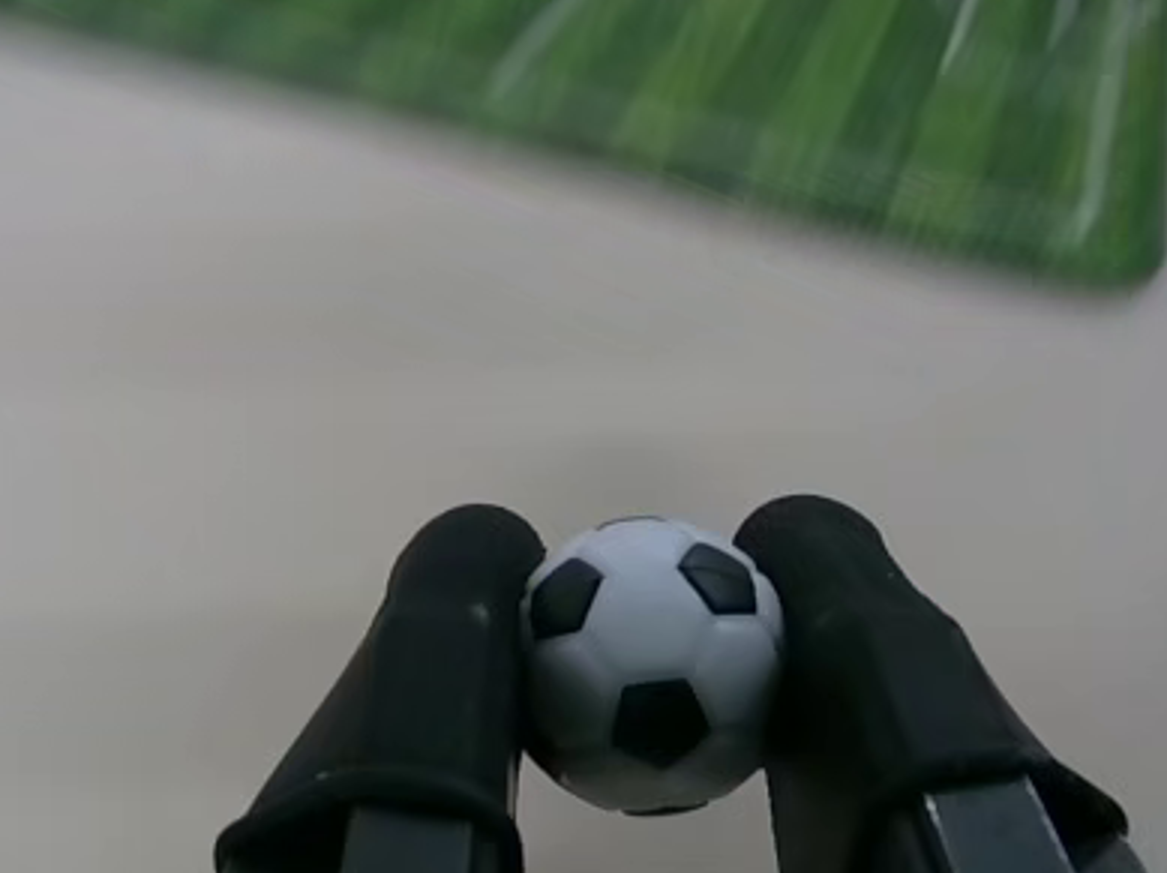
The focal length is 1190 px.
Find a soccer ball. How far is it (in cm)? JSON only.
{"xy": [649, 661], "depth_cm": 7.9}
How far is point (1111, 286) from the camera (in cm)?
18.3
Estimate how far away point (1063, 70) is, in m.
0.23
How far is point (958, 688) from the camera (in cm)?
6.9
